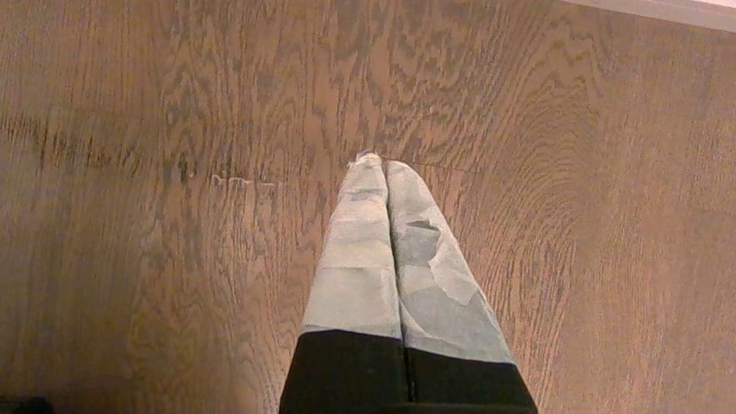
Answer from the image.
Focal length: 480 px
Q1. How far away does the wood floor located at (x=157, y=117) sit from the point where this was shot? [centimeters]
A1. 52.3 centimeters

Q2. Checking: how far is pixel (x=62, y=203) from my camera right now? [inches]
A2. 20.4 inches

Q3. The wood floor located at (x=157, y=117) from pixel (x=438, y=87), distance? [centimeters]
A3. 32.2 centimeters

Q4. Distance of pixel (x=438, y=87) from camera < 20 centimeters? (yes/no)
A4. no

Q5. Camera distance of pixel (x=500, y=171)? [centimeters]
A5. 56.2 centimeters

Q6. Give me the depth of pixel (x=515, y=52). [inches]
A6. 21.9 inches

